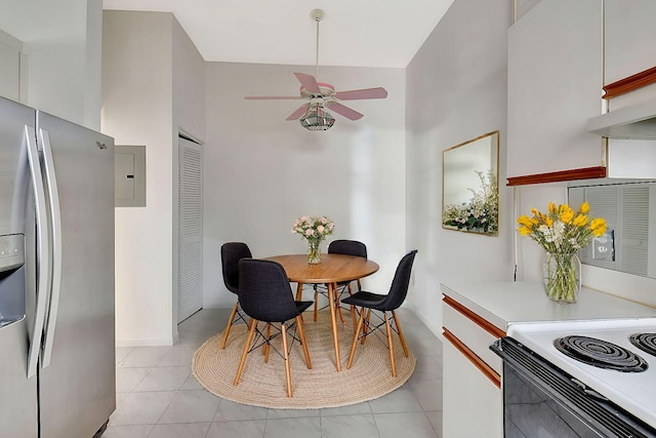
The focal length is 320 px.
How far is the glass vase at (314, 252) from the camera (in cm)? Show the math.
Opposite edges: (314, 240), (314, 264)
True size ≈ 22.4 cm
Size in the image = 264 - 240 = 24 px
Distance from the camera = focal length * true size / size in the image = 320 * 22.4 / 24 = 298.7 cm
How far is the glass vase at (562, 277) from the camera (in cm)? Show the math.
Opposite edges: (562, 255), (563, 302)
True size ≈ 19.7 cm
Size in the image = sqrt((563 - 562)^2 + (302 - 255)^2) = 47 px
Distance from the camera = focal length * true size / size in the image = 320 * 19.7 / 47 = 134.1 cm
